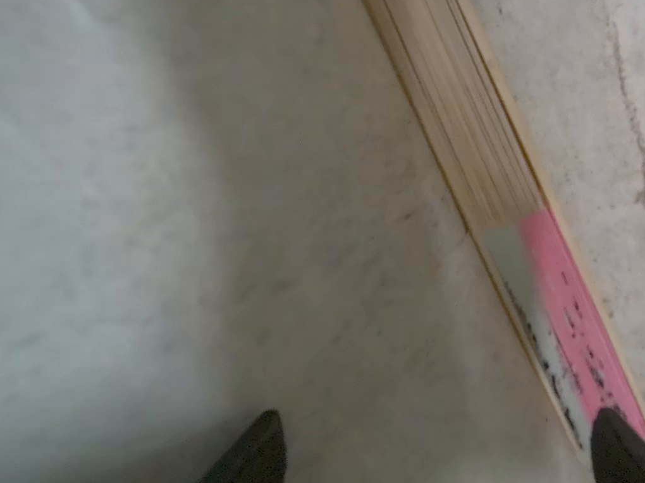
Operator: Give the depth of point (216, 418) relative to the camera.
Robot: About 3.7 inches.
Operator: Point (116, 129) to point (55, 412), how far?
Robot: About 1.7 inches.
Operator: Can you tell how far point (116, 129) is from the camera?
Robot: About 3.2 inches.
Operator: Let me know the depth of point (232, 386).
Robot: About 3.8 inches.
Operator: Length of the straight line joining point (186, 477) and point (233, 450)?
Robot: About 0.5 inches.
